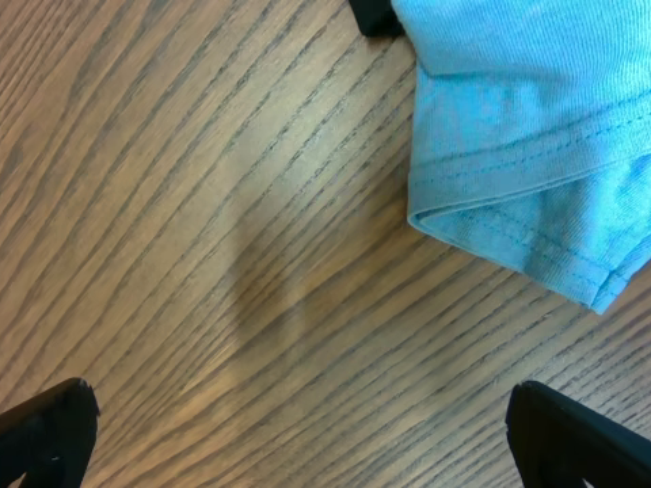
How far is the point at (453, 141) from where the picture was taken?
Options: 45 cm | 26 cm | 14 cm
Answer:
14 cm
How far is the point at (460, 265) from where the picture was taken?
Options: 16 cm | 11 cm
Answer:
16 cm
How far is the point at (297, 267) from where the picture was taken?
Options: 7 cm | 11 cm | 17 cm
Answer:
17 cm
